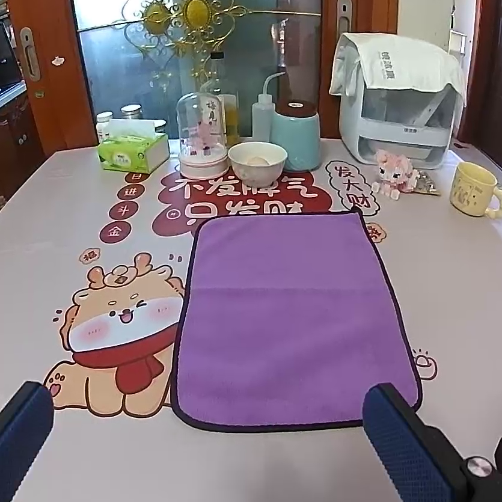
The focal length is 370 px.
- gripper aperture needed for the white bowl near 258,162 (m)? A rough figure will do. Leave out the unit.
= 0.10
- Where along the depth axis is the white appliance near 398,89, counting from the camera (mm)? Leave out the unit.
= 592
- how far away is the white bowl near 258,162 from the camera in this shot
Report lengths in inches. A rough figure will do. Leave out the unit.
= 27
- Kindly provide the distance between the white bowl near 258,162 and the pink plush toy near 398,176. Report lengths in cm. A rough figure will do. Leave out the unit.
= 28
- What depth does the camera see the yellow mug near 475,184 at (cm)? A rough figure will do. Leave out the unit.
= 55
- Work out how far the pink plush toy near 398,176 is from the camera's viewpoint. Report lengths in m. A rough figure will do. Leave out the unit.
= 0.63
